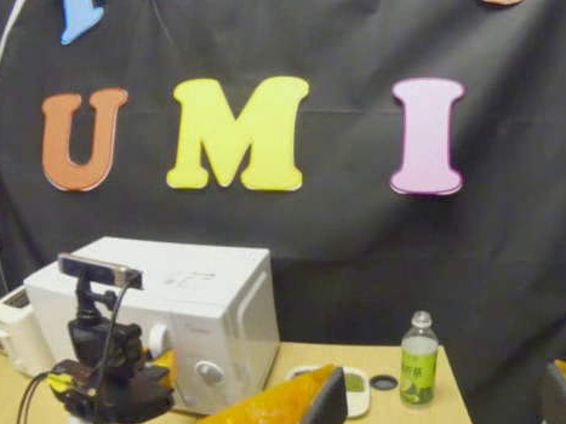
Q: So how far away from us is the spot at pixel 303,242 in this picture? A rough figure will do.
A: about 38 inches
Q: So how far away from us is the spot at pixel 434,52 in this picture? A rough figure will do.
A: about 32 inches
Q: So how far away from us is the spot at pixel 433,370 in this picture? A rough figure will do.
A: about 22 inches
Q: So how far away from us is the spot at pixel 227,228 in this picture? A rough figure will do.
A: about 39 inches
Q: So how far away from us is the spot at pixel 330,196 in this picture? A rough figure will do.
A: about 37 inches
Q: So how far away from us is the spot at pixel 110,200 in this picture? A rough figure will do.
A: about 42 inches
